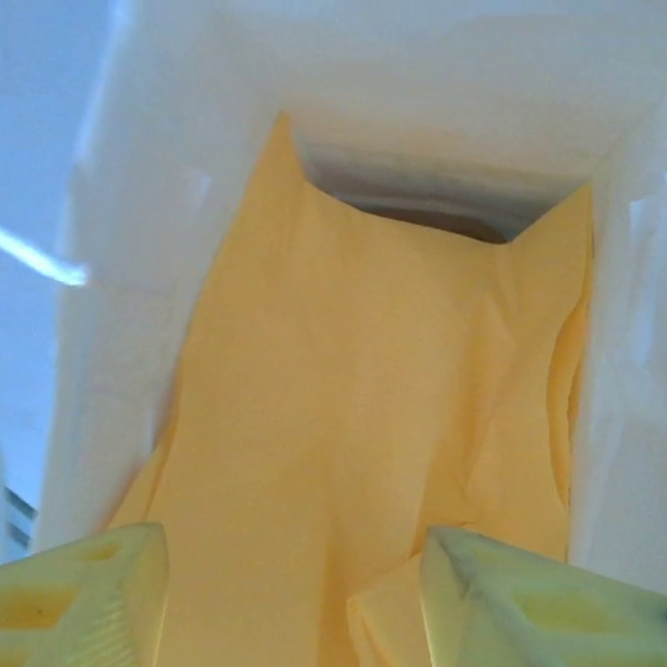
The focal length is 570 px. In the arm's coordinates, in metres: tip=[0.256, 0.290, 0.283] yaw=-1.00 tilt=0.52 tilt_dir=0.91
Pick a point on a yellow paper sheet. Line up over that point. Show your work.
Yellow paper sheet: at (374, 390)
Where the gripper would land: (355, 442)
Error right in the picture: about 0.006 m
Error up in the picture: about 0.019 m
Picture right, in the arm's axes = (cos(yaw), sin(yaw)) = (cos(-1.00), sin(-1.00)) = (0.540, -0.841)
Picture up, in the arm's axes = (-sin(yaw), cos(yaw)) = (0.841, 0.540)
Move = error right * picture right + error up * picture up = 0.006 * (0.540, -0.841) + 0.019 * (0.841, 0.540) = (0.019, 0.005) m
Goal = tip + move = (0.256, 0.290) + (0.019, 0.005) = (0.275, 0.295) m
Distance to move = sqrt(0.019^2 + 0.005^2) = 0.01965 m
Lined up before the move (within 0.02 m)? 0.01965 < 0.02, so yes
